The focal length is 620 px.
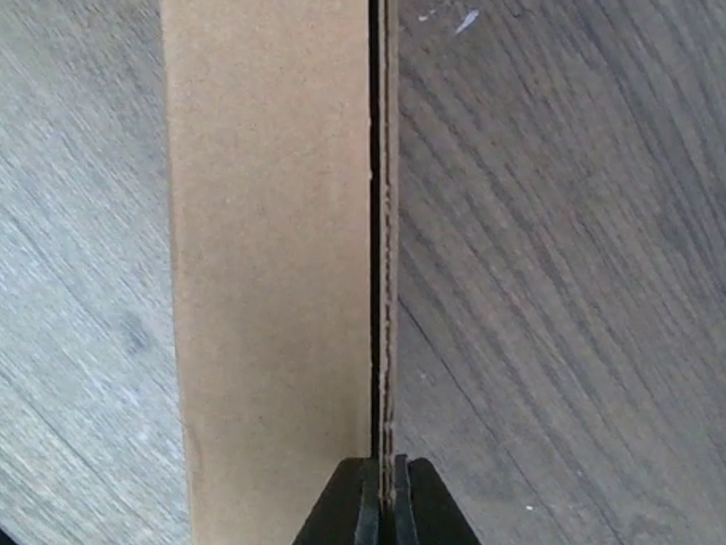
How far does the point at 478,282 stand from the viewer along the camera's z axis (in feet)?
0.844

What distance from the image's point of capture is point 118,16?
21.5cm

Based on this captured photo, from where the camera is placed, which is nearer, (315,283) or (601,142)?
(315,283)

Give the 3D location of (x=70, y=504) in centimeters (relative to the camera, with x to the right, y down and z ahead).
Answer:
(-11.5, 9.1, 24.4)

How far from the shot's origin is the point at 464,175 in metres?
0.248

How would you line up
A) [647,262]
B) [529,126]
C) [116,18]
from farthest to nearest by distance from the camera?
[647,262] → [529,126] → [116,18]

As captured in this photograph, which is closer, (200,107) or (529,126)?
(200,107)

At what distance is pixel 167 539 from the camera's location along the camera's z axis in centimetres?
25.3

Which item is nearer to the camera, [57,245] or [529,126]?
[57,245]

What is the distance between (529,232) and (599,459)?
114 millimetres

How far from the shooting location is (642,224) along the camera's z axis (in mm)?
266

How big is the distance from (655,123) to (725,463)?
0.170m

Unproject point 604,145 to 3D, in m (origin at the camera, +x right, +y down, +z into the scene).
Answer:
(0.101, -0.053, 0.256)

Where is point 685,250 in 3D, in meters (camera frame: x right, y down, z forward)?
(0.144, -0.010, 0.272)

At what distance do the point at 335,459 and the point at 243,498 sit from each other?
0.017m

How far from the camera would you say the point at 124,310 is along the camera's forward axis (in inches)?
9.21

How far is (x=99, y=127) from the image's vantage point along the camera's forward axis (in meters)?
0.221

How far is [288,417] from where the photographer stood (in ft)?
0.332

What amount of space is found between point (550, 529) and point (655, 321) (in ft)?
0.353

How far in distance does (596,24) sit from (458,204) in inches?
3.60

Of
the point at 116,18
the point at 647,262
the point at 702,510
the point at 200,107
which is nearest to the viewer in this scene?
the point at 200,107

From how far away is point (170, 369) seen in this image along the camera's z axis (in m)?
0.241

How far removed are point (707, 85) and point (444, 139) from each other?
0.120 meters
